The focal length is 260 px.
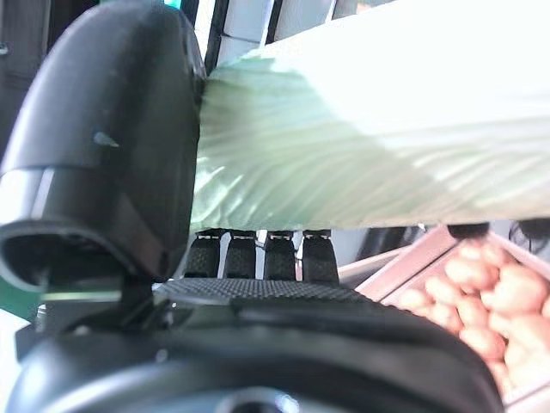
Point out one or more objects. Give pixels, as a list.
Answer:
- leaf [378,146]

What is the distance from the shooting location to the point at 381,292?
2.476 ft

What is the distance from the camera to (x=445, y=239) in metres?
0.685
